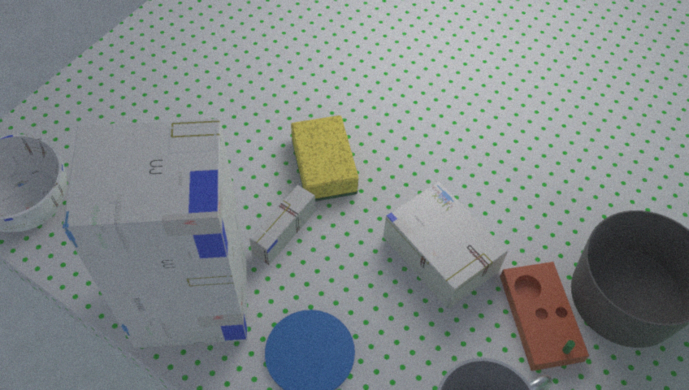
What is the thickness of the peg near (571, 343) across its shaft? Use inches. 0.3 inches.
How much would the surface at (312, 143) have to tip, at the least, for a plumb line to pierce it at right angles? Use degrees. 0°.
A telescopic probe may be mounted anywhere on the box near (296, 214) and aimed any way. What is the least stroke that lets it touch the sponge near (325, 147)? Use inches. 0.2 inches.
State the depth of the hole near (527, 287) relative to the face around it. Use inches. 0.5 inches.
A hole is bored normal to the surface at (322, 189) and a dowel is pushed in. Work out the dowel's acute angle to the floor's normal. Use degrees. 90°.
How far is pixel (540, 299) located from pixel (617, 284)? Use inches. 3.9 inches.
